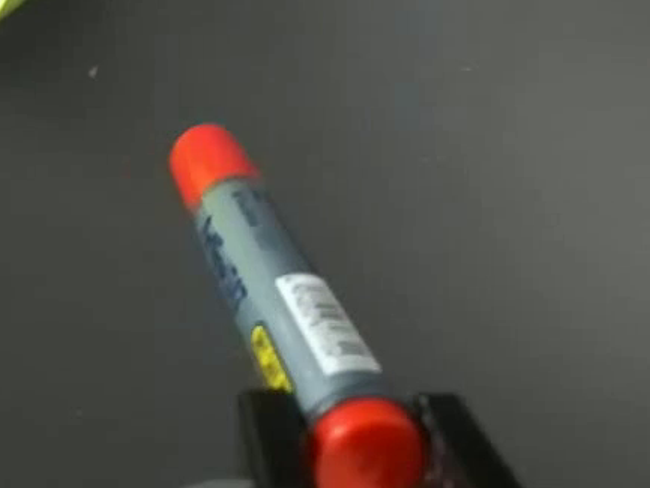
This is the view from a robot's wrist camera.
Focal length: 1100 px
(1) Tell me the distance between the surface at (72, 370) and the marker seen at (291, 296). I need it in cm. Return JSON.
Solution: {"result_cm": 29.7}
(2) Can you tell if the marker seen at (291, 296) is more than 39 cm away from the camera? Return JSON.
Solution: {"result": false}
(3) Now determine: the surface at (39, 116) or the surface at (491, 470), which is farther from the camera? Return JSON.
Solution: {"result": "surface at (39, 116)"}
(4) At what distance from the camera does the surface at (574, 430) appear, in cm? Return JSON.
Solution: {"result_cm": 48.0}
